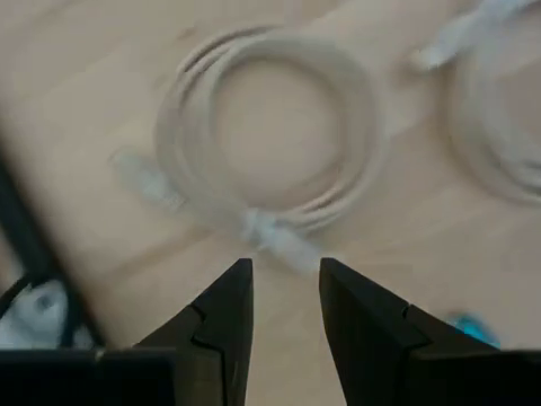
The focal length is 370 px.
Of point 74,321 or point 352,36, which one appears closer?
point 74,321

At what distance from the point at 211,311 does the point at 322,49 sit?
0.213 m

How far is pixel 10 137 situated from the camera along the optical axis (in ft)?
0.790

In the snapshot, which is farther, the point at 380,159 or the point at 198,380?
the point at 380,159

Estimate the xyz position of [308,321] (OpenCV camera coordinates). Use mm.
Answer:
(25, 80, 247)

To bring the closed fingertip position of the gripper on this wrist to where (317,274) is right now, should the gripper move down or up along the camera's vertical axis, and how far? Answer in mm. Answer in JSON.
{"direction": "down", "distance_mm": 28}

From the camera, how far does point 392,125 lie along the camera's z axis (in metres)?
0.243

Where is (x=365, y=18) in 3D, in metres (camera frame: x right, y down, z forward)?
(0.062, -0.120, 0.241)

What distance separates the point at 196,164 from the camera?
243mm

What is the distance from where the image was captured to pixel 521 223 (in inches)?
9.70

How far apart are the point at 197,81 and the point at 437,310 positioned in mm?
221

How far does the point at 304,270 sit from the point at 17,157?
0.212m

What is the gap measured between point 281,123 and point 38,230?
0.582 ft

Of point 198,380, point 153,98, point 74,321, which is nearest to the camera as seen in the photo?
point 198,380

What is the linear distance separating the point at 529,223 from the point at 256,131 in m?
0.189

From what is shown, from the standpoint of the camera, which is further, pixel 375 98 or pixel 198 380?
pixel 375 98

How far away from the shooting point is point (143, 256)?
0.244 m

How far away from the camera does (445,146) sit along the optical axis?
0.244 metres

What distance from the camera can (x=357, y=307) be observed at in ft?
0.253

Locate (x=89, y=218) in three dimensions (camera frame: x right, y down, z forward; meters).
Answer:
(-0.124, 0.010, 0.243)

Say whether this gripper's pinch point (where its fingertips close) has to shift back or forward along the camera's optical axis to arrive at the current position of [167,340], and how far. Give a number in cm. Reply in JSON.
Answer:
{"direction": "back", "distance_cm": 5.0}

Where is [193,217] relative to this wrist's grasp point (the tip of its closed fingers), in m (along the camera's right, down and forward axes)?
(-0.056, -0.011, 0.134)

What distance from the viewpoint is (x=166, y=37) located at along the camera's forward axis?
0.240 metres

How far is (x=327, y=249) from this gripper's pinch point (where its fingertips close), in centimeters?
14.0

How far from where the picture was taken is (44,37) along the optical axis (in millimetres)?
239

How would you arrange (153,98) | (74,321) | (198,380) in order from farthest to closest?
(153,98)
(74,321)
(198,380)
